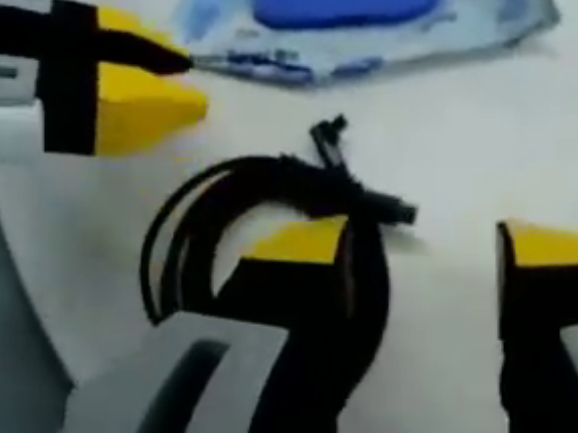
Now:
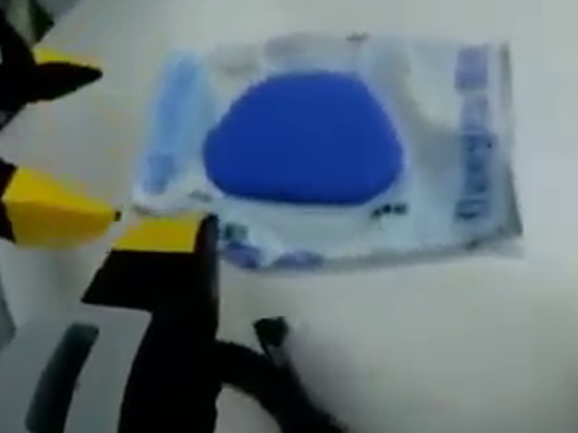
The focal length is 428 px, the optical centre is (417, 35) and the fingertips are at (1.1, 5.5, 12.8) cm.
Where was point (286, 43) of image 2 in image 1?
out of view
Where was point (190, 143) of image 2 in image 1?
out of view
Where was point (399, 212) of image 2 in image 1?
[447, 20]
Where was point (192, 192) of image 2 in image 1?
[237, 31]
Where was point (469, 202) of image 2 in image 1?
[509, 8]
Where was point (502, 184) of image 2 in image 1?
out of view
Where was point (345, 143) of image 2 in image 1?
out of view
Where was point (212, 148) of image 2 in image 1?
out of view
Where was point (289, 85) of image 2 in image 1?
out of view
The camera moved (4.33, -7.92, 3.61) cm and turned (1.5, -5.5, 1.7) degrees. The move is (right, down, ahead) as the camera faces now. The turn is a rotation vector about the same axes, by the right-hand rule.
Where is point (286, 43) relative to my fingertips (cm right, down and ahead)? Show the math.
Match in image 1: out of view, so can't triangulate
Depth by eye ≈ 25.0 cm
Right of the camera ≈ -7.9 cm
Down from the camera ≈ 0.4 cm
Offset = (right, down, depth) - fingertips = (-7.9, 0.4, 25.0) - (1.1, 5.5, 12.8) = (-9.0, -5.1, 12.2) cm
Between the fingers? no
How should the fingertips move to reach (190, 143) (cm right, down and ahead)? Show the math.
Match in image 1: out of view, so can't triangulate
Depth by eye ≈ 22.2 cm
Right of the camera ≈ -13.4 cm
Down from the camera ≈ 6.4 cm
Offset = (right, down, depth) - fingertips = (-13.4, 6.4, 22.2) - (1.1, 5.5, 12.8) = (-14.5, 0.9, 9.4) cm
Between the fingers? no
